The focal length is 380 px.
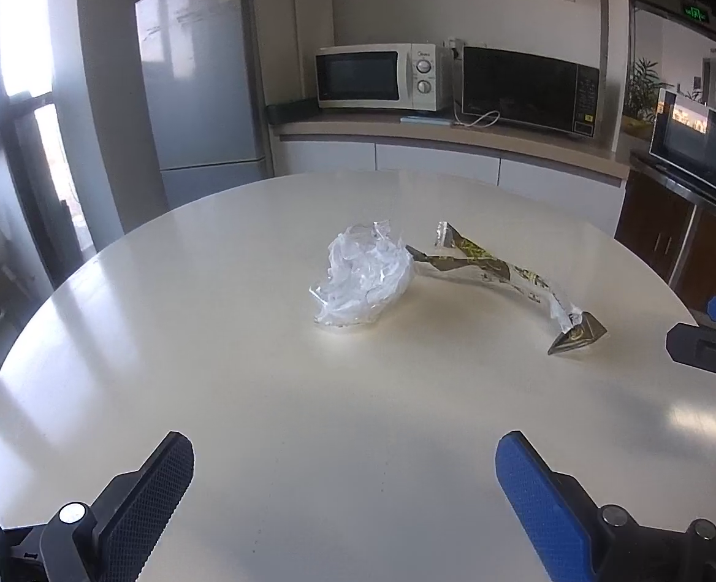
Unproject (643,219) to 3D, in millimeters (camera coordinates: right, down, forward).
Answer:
(1234, -349, 1271)

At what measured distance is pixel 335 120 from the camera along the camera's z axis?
1.187 m

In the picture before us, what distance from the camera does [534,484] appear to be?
3.17 inches

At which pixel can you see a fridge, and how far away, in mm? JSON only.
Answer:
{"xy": [204, 88], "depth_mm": 1127}

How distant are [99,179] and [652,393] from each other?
6.103ft

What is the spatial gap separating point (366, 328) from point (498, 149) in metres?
0.924

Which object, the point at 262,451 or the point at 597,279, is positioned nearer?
the point at 262,451

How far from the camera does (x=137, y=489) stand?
7.0 centimetres

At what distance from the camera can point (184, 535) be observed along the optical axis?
15.6 centimetres

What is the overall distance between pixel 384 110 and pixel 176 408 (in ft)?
4.289

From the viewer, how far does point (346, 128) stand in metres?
1.152

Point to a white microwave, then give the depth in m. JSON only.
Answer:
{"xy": [382, 75], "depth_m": 1.144}

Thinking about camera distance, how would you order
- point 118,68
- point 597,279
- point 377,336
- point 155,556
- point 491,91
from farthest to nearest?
1. point 118,68
2. point 491,91
3. point 597,279
4. point 377,336
5. point 155,556

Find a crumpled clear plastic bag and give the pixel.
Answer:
[363,275]

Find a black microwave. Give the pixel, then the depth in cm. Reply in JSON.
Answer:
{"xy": [529, 88], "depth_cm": 96.1}

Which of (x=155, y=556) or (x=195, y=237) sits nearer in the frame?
(x=155, y=556)

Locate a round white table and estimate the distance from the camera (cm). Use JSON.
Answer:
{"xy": [278, 419], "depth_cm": 22.6}

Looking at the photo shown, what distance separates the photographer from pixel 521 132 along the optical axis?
1.017m

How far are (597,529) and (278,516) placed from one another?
0.163 meters

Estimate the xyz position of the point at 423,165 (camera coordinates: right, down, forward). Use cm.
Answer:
(20.4, -39.3, 112.2)

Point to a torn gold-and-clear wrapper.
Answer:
[504,278]

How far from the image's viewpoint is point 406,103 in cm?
116.5

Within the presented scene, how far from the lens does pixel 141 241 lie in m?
0.488
